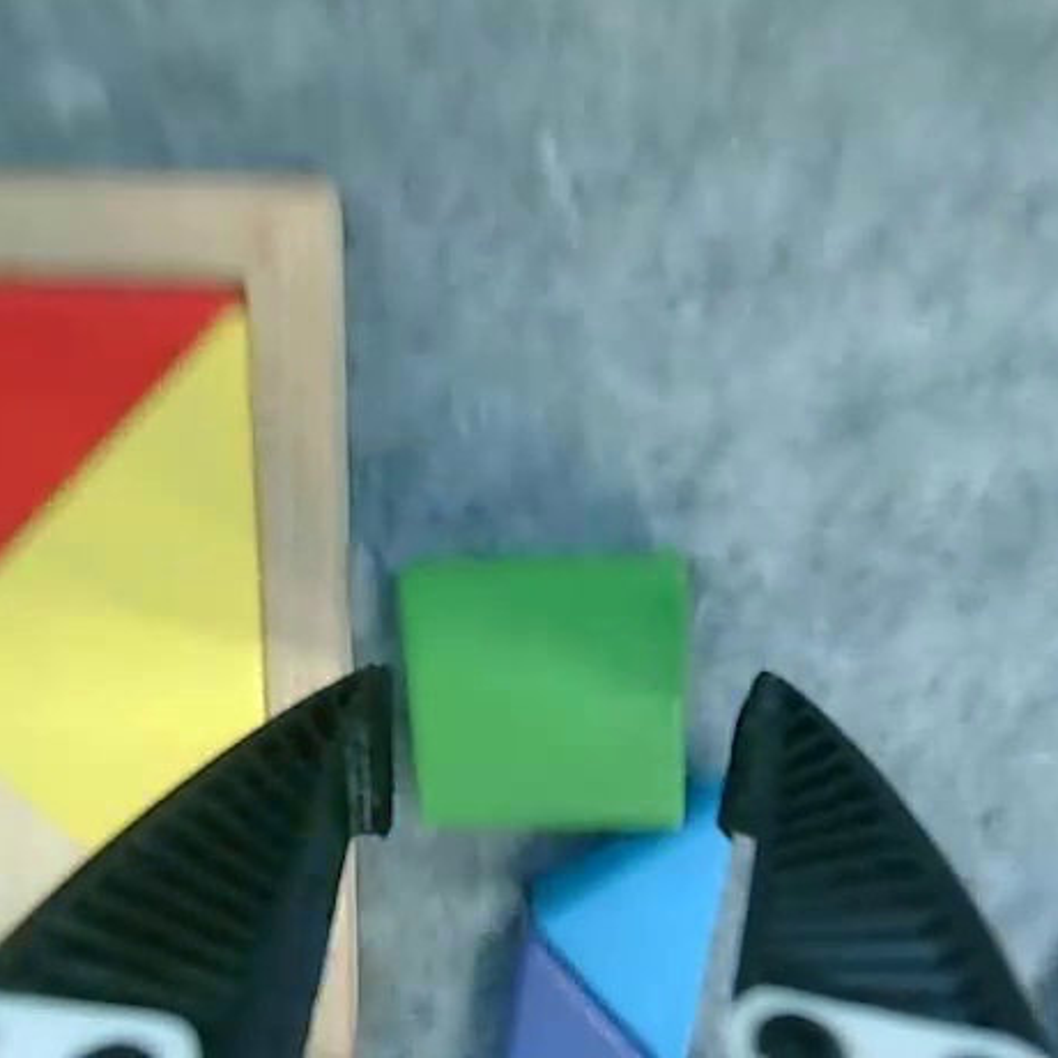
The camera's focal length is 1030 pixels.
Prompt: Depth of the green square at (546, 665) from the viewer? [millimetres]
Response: 131 mm

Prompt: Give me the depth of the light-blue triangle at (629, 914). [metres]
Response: 0.143 m

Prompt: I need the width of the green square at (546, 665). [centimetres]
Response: 3.5 cm

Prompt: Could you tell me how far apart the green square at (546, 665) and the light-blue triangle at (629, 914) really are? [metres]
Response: 0.040 m

